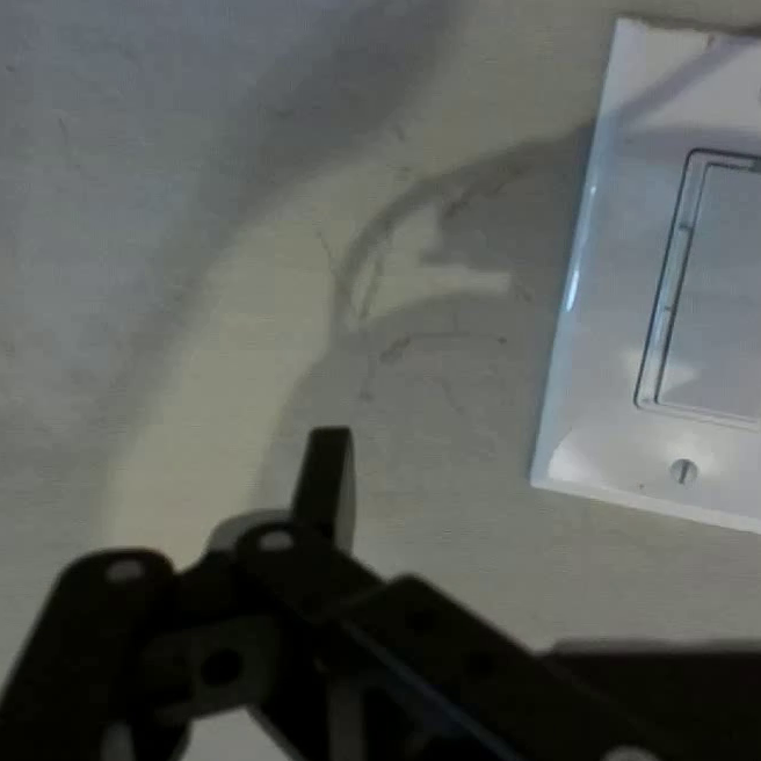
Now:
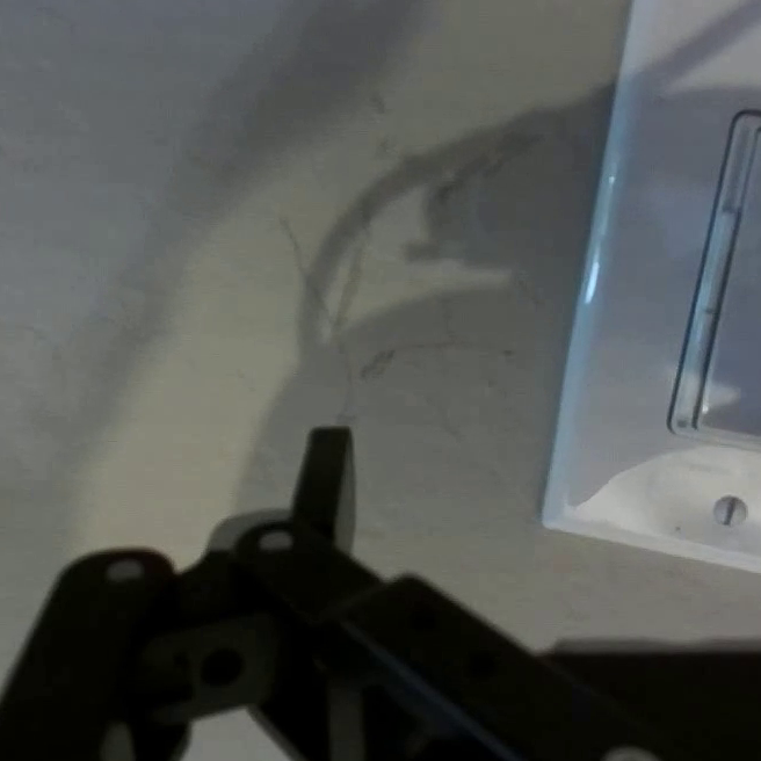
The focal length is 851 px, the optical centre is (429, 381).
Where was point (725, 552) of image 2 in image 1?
[681, 506]
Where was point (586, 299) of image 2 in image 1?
[569, 298]
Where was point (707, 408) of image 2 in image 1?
[665, 387]
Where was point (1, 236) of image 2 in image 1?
[72, 238]
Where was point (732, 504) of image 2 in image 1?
[685, 465]
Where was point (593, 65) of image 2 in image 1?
[576, 107]
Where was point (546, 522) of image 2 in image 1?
[534, 482]
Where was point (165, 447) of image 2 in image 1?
[210, 420]
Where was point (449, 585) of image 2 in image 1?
[451, 537]
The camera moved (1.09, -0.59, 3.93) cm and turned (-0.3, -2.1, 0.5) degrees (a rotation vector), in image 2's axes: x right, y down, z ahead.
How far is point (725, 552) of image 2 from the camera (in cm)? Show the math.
Same point in image 1: (681, 506)
Lens distortion: small
With the camera's turn undone = (681, 506) rotated by (0.3, 2.1, -0.5) degrees = (716, 501)
Parallax in y = 501 − 552 = -51 px
Pixels from centre = 501 − 381 = 120 px
Depth = (focal length × move down − pixels from centre × move ahead) / parallax = (851 × (-0.59) − 120 × 3.93) / (-51) = (-502.09 − 471.6) / (-51) = -973.69 / (-51) = 19.1 cm
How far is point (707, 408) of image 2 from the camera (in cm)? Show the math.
Same point in image 1: (665, 387)
Lens distortion: small
With the camera's turn undone = (665, 387) rotated by (0.3, 2.1, -0.5) degrees = (699, 380)
Parallax in y = 380 − 408 = -28 px
Pixels from centre = 380 − 381 = -1 px
Depth = (focal length × move down − pixels from centre × move ahead) / parallax = (851 × (-0.59) − (-1) × 3.93) / (-28) = (-502.09 − (-3.93)) / (-28) = -498.16 / (-28) = 17.8 cm
